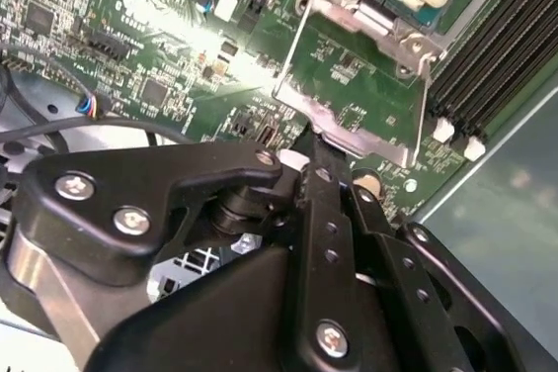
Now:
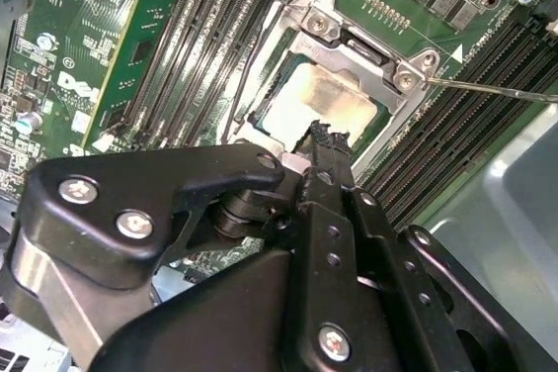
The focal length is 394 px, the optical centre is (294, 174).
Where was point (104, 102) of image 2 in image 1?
out of view
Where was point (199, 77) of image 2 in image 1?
out of view
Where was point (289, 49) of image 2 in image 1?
out of view
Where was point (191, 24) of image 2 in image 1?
out of view
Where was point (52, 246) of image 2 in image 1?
on the gripper
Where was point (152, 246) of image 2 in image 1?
on the gripper
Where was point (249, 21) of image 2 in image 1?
out of view
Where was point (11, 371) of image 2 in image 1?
hidden
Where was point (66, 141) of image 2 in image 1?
out of view
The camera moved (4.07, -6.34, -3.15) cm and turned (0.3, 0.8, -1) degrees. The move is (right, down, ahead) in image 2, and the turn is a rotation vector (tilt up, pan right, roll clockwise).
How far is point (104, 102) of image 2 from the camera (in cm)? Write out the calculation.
Match in image 1: out of view, so can't triangulate
Estimated depth ~ 15.5 cm
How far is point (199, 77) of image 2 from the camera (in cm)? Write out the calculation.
Match in image 1: out of view, so can't triangulate
Estimated depth ~ 17.8 cm
